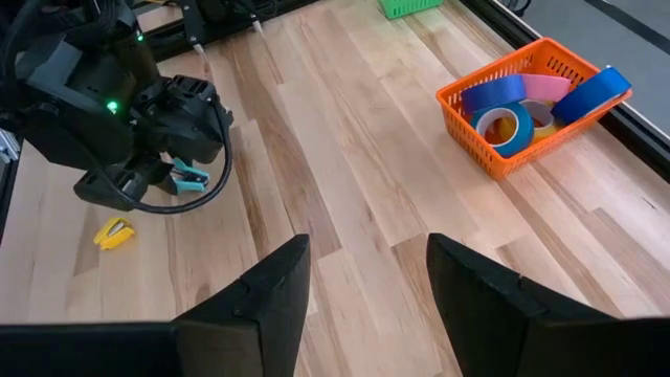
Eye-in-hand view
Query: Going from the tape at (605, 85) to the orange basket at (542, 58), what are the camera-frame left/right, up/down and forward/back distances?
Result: left by 0.5 cm; up by 5.8 cm; forward by 8.7 cm
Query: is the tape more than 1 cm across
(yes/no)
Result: yes
